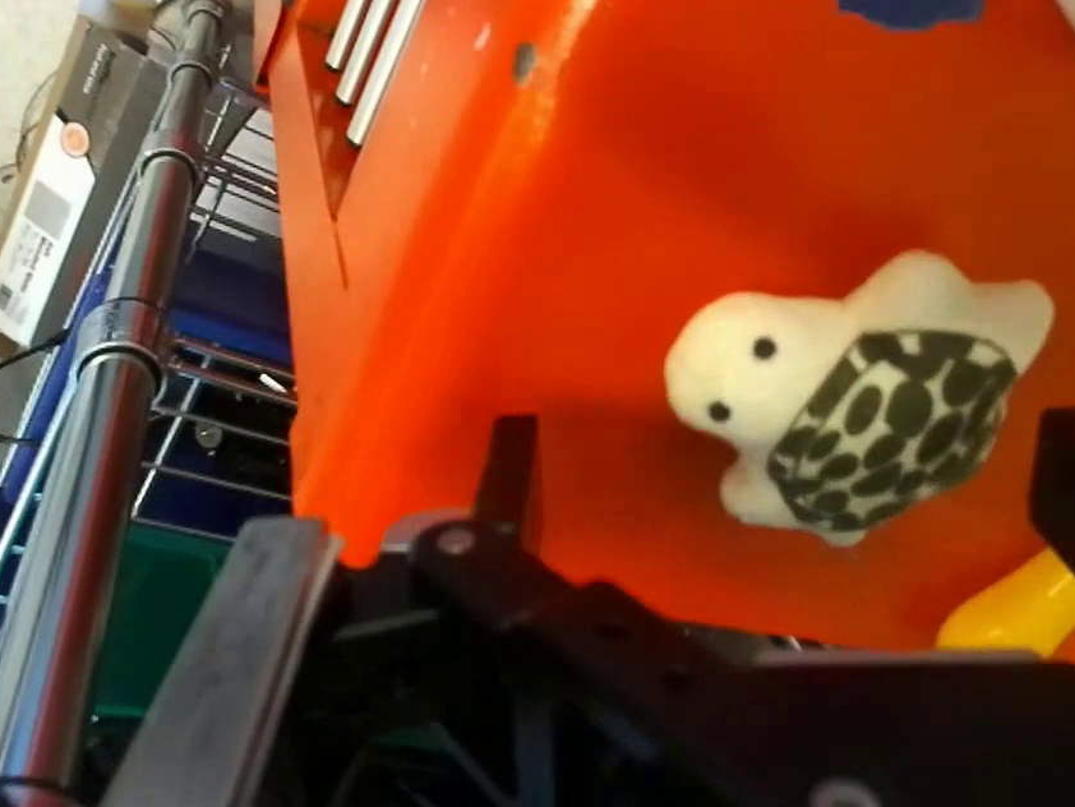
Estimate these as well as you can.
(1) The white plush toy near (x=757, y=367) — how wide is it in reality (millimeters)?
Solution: 66 millimeters
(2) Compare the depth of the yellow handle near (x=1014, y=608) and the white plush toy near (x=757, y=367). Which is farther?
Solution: the yellow handle
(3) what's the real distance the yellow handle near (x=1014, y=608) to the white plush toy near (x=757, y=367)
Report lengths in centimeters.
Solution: 11 centimeters
